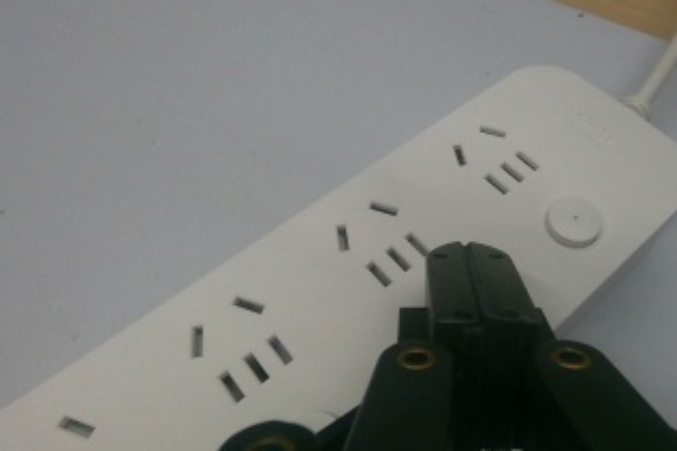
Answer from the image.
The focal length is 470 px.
Quick check: width of the round button (m)? Roughly 0.014 metres.
Report the depth value at the round button. (Unit: m) Roughly 0.122 metres.
